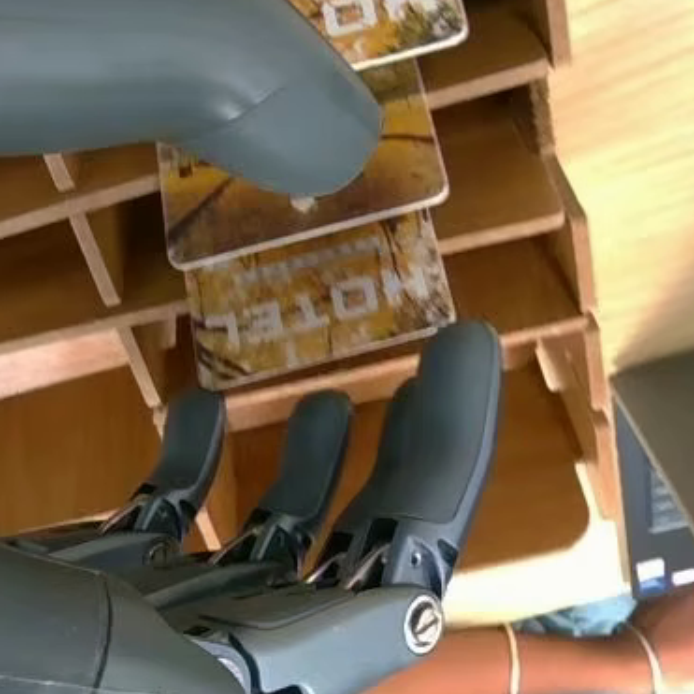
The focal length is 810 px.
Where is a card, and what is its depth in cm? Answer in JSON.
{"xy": [320, 300], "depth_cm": 16.7}
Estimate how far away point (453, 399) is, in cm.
14.1
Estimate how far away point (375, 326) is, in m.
0.163
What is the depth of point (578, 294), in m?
0.182
